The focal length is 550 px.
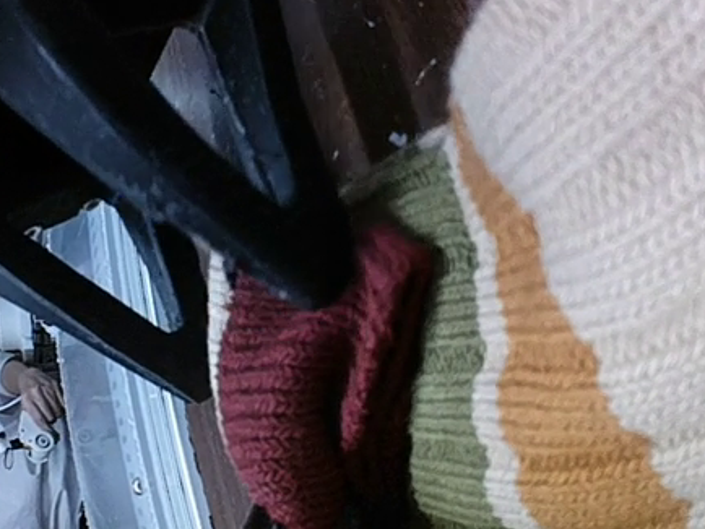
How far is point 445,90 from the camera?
0.271 ft

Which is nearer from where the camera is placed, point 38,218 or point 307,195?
point 307,195

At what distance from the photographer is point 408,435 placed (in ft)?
0.27

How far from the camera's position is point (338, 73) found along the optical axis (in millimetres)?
106

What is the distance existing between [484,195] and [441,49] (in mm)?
29

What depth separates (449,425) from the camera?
0.07 metres

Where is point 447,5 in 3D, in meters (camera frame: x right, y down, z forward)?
(0.016, -0.041, 0.080)

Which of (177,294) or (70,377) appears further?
(70,377)

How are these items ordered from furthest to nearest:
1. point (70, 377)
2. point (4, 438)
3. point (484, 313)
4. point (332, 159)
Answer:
point (4, 438)
point (70, 377)
point (332, 159)
point (484, 313)

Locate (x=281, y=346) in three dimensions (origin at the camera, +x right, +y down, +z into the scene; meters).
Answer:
(-0.011, 0.013, 0.085)

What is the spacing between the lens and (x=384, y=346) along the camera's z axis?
0.08m

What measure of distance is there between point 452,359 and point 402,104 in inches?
1.73

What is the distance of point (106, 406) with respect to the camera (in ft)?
1.15

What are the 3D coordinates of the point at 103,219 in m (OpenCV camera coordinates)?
(-0.151, -0.026, 0.311)

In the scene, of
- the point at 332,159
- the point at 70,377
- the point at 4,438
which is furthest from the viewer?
the point at 4,438

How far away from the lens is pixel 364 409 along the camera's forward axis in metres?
0.08

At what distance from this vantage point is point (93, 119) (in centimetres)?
6.4

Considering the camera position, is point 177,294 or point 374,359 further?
point 177,294

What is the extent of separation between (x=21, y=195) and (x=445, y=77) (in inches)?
3.89

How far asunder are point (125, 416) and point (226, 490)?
0.14 metres

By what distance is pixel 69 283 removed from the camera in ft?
0.35

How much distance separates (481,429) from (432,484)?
0.048 ft

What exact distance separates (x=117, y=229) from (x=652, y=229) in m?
0.29
